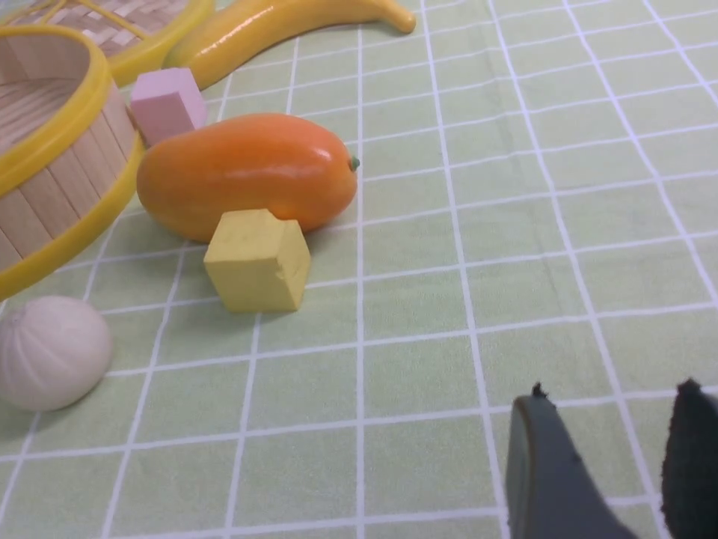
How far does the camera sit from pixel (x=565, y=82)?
0.403 metres
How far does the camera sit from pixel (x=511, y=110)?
0.396 metres
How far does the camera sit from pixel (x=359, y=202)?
0.363 metres
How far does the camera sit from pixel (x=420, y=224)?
0.340 metres
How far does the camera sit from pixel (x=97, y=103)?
0.370 metres
